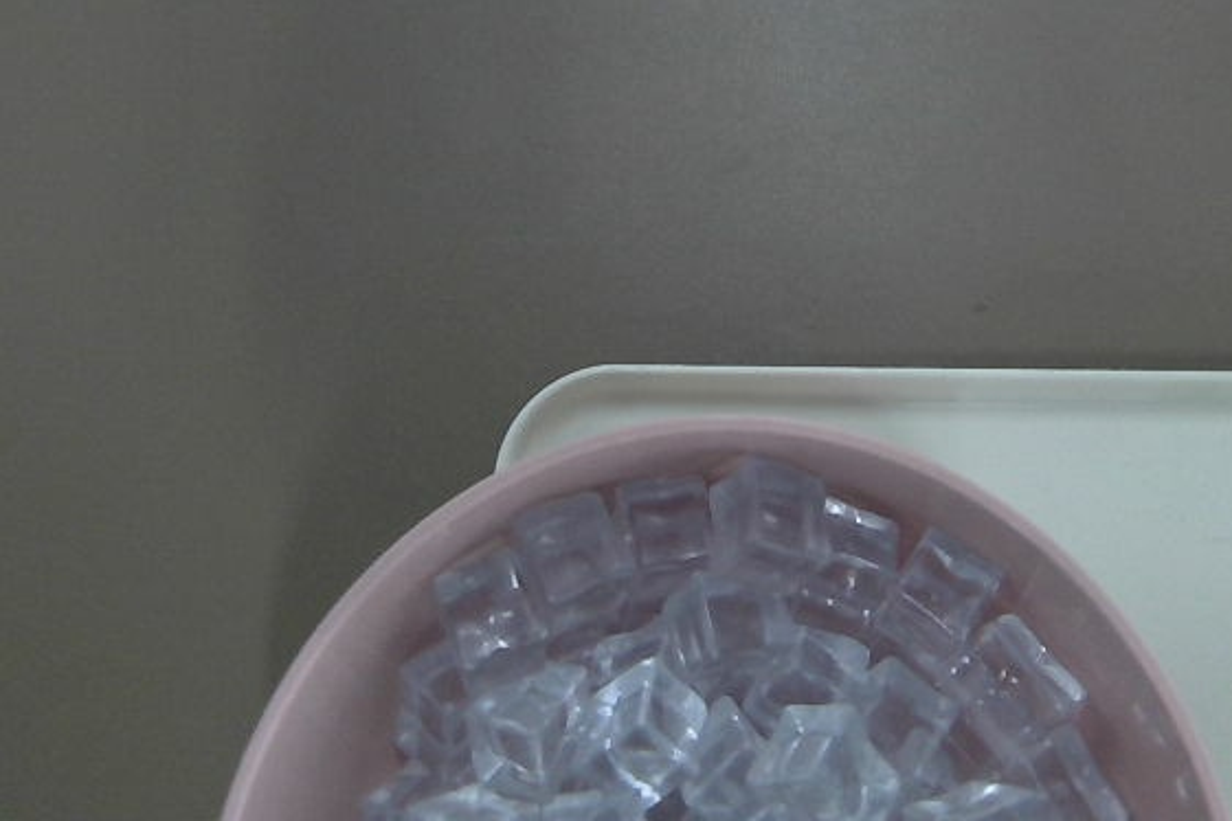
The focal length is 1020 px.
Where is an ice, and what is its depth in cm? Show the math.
Pixel: (822, 767)
Endpoints: (756, 762), (886, 762)
Size in the image = 886 - 756 = 130 px
Physical size: about 2.9 cm
Distance from the camera = focal length * physical size / size in the image = 1020 * 2.9 / 130 = 22.8 cm
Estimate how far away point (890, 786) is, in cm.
22.4
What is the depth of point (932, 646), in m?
0.235
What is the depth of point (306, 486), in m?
0.309
